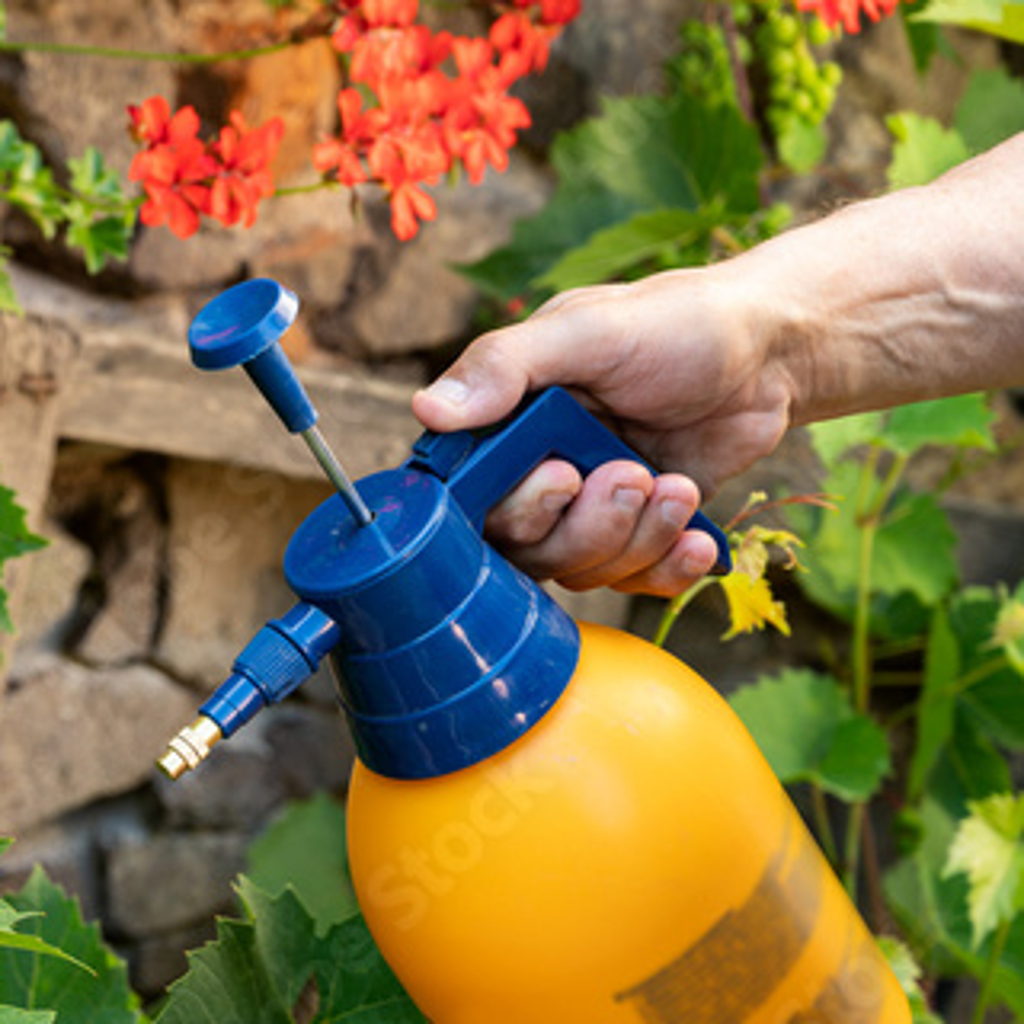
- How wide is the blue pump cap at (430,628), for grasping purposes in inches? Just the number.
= 3.6
